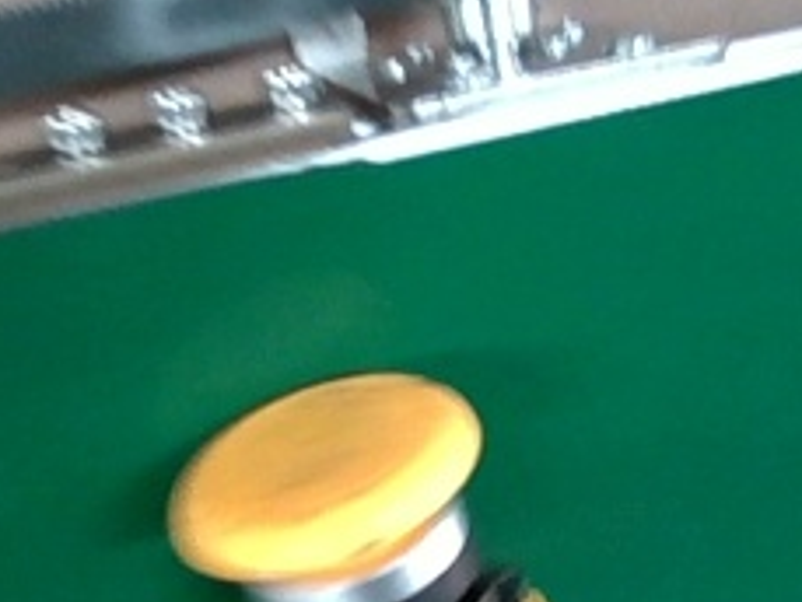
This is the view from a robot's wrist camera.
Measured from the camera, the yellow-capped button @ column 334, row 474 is 0.181 m away.
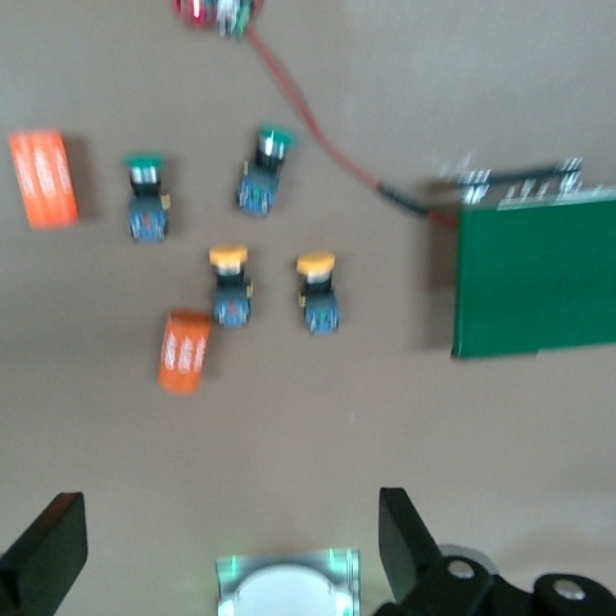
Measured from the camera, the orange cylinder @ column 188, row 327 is 0.508 m away.
